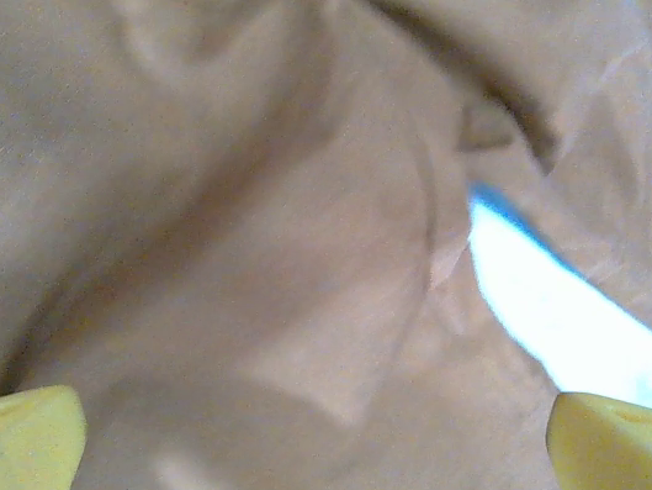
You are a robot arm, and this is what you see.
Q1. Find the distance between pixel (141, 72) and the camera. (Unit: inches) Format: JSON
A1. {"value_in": 6.0}

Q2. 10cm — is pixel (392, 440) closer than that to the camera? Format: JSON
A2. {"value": false}

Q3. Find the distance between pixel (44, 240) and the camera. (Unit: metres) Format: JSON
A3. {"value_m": 0.145}

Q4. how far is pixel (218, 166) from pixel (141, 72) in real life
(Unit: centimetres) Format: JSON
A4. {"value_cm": 4.0}

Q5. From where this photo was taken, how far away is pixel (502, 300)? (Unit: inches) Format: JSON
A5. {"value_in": 10.8}

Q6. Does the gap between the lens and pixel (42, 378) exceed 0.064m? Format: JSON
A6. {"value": true}

